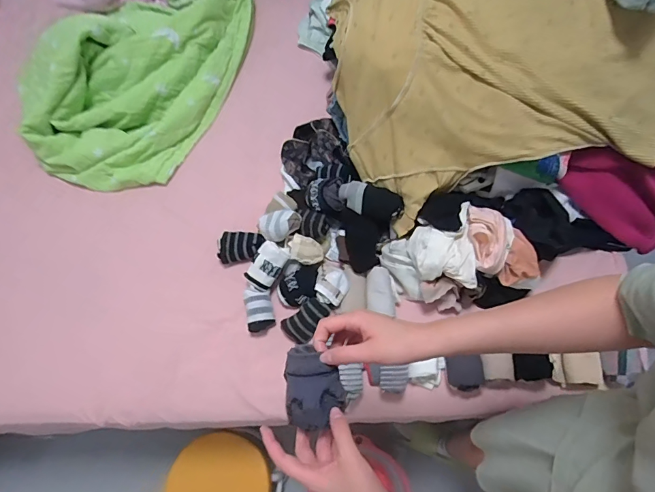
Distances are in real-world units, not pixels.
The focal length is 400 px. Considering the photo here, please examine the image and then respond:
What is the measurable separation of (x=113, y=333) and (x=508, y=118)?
80.3 centimetres

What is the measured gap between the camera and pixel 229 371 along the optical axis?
30.35 inches

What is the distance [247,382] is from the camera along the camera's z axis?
764 millimetres

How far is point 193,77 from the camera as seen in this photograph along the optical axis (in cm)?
96.1

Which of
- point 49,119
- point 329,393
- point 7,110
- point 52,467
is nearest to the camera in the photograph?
point 329,393

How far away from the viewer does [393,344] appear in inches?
16.03

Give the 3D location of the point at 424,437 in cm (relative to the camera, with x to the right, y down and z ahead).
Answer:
(28.2, 55.8, 117.5)

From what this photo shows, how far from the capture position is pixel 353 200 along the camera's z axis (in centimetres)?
77.0

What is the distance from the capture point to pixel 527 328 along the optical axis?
1.292 feet

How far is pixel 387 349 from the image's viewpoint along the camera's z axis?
40.7 centimetres

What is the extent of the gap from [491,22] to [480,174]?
0.245 meters

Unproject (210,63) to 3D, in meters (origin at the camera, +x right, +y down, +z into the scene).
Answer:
(-0.285, -0.446, 0.985)

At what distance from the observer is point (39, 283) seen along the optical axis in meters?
0.784

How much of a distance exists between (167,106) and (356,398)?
2.575 ft

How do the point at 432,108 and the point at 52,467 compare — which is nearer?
the point at 432,108

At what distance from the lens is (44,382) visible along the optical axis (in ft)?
2.458

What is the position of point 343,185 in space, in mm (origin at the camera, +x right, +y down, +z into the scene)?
(31, -116, 777)

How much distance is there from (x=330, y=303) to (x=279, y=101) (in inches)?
22.12

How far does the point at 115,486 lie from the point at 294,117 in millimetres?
1321

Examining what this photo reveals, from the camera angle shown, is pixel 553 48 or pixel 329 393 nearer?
pixel 329 393

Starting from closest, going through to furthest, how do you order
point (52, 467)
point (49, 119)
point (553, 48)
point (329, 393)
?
point (329, 393) < point (553, 48) < point (49, 119) < point (52, 467)

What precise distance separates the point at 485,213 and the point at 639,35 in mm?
349

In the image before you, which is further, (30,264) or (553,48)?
(30,264)
